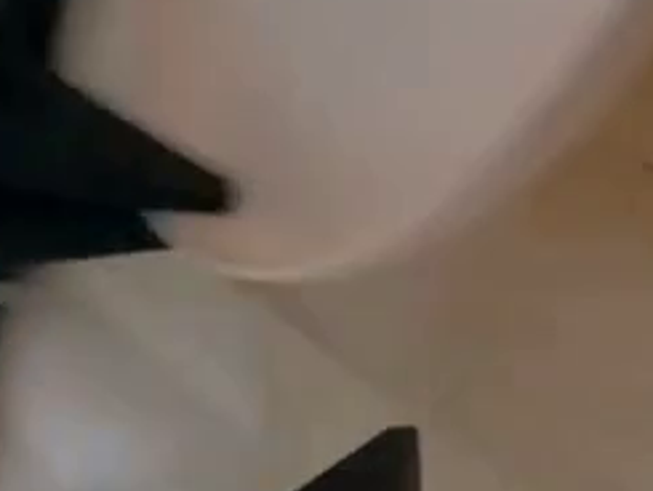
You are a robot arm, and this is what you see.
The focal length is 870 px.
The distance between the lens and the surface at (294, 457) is 27.0 centimetres.
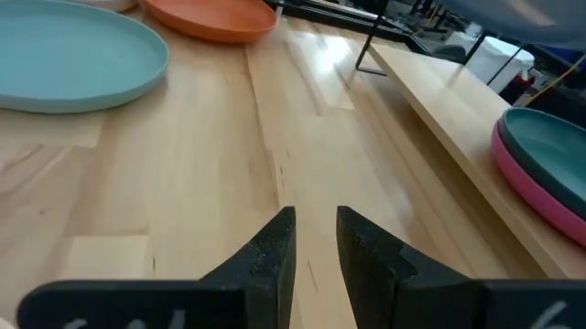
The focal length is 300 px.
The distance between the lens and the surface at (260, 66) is 40.1 centimetres.
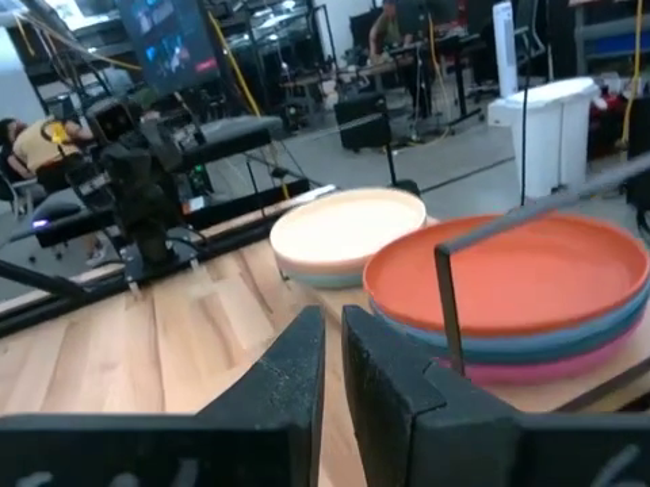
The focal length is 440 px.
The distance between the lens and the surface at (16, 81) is 477.7 centimetres.
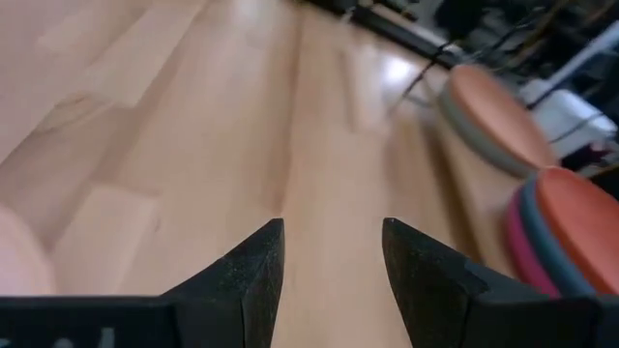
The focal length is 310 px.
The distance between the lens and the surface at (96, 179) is 21.4 centimetres.
